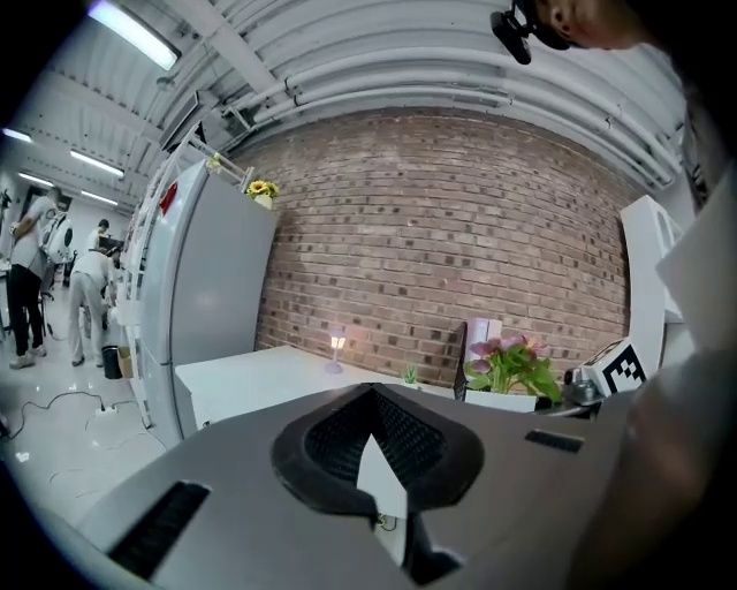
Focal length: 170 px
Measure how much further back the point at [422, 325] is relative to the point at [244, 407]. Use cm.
41.9

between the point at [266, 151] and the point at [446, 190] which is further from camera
point at [266, 151]

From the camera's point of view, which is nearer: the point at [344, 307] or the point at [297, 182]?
point at [344, 307]

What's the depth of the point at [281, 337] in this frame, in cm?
97.2

